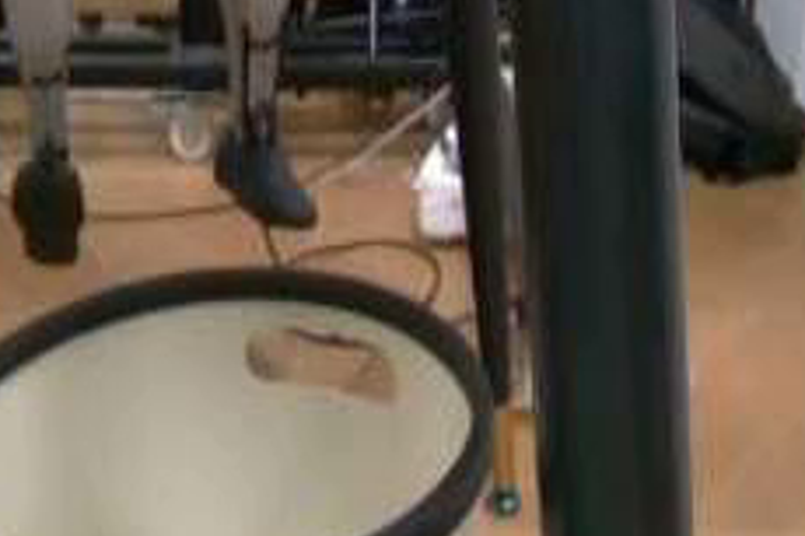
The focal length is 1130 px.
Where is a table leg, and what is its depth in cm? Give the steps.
Location: (621, 26)
Opposite edges: (521, 100), (675, 94)
Size in the image = √((675 - 521)² + (100 - 94)²) = 154 px
Actual size ≈ 4.4 cm
Distance from the camera = focal length · actual size / size in the image = 1130 · 4.4 / 154 = 32.3 cm
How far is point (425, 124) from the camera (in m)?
2.036
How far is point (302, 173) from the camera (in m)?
1.892
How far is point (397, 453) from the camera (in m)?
0.506
